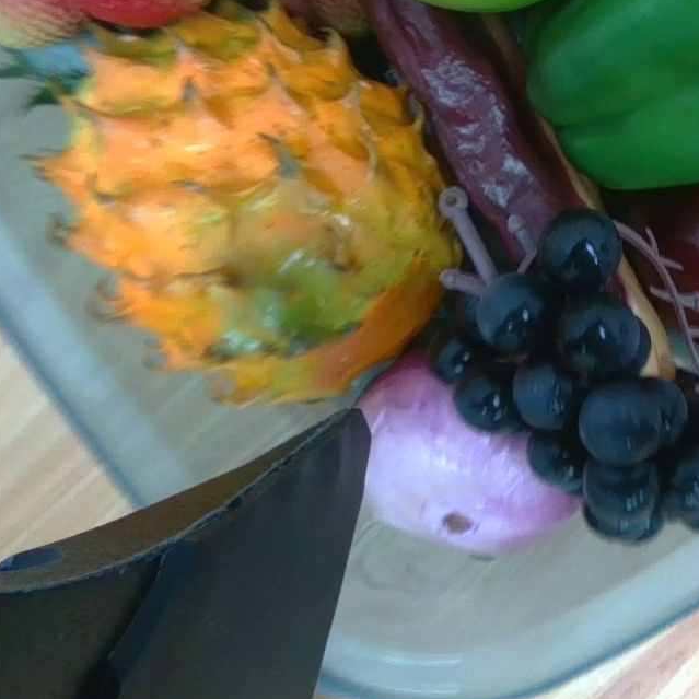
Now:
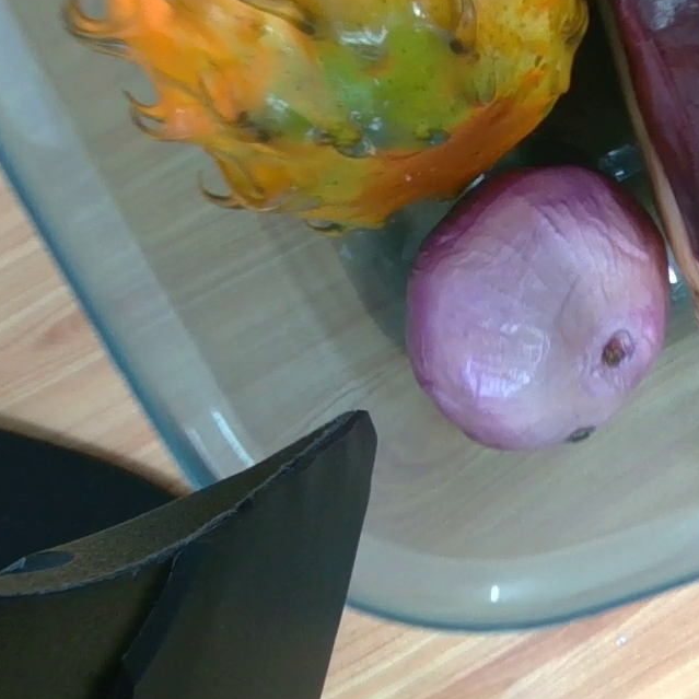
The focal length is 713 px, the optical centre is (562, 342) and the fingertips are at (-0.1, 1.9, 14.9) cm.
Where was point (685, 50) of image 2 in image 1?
[530, 215]
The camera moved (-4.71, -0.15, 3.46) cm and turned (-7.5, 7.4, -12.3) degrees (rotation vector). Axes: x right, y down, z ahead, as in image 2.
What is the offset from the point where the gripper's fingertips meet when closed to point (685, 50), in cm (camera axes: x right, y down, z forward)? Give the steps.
Same point in image 1: (530, 215)
Lens distortion: small
With the camera's turn undone = (530, 215) rotated by (7.5, -7.4, 12.3) degrees = (474, 100)
Parallax in x = 474 − 685 = -211 px
Pixels from centre = 474 − 562 = -88 px
Depth = (focal length × move right − pixels from centre × move ahead) ÷ parallax = (713 × (-4.71) − (-88) × 3.46) ÷ (-211) = (-3358.23 − (-304.48)) ÷ (-211) = -3053.75 ÷ (-211) = 14.5 cm
Right of the camera = (x − centre x) × depth ÷ focal length = (685 − 562) × 14.5 ÷ 713 = 2.5 cm
Down from the camera = (y − centre y) × depth ÷ focal length = (50 − 342) × 14.5 ÷ 713 = -5.9 cm
From the fingertips = (right, down, depth) − fingertips = (2.5, -5.9, 14.5) − (-0.1, 1.9, 14.9) = (2.6, -7.8, -0.4) cm
Would the fingertips close on that exact spot? no
